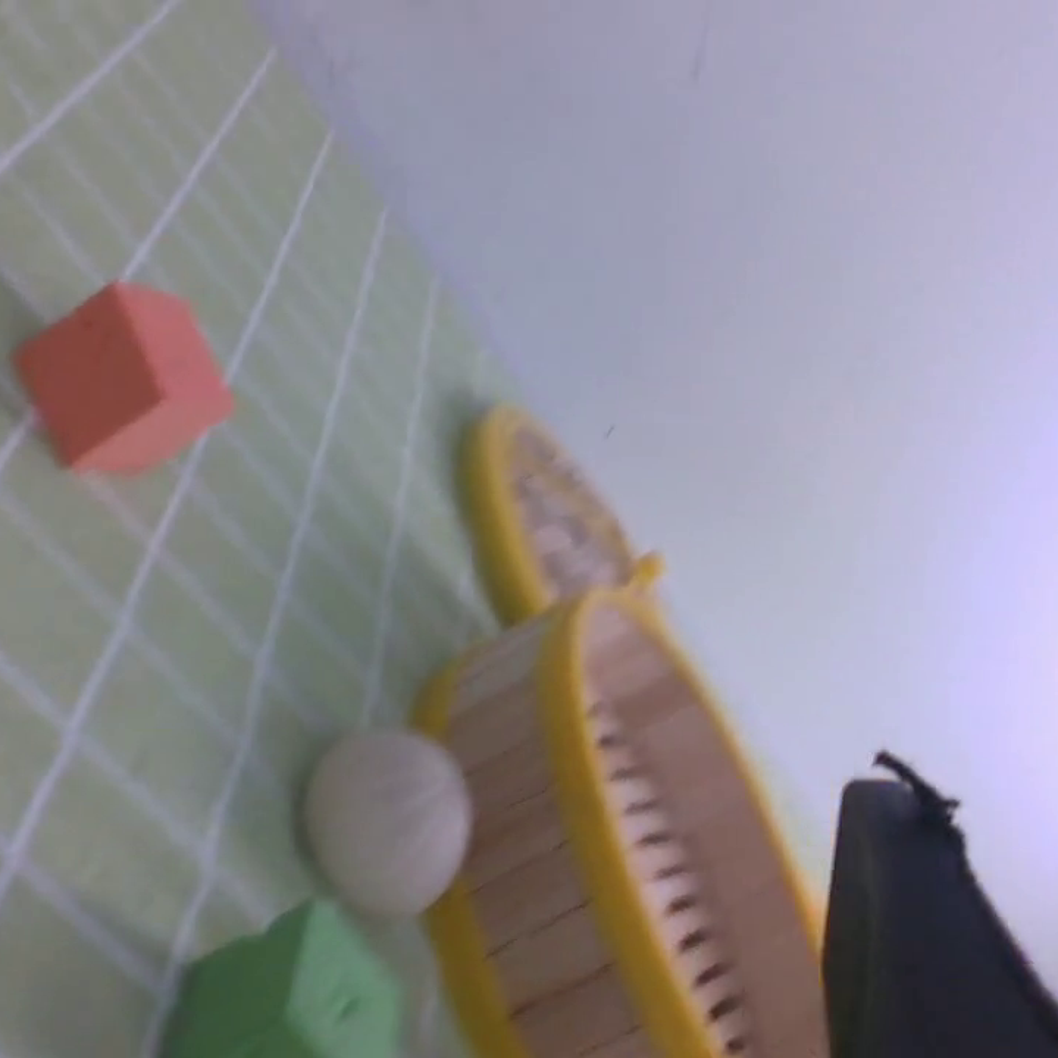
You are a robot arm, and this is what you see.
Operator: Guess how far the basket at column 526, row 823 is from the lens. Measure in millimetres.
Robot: Looks like 408mm.
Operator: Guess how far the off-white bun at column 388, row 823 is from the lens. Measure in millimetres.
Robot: Looks like 364mm.
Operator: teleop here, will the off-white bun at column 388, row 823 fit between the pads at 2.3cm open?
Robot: no
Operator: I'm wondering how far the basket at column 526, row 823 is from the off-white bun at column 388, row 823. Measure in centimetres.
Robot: Roughly 5.9cm.
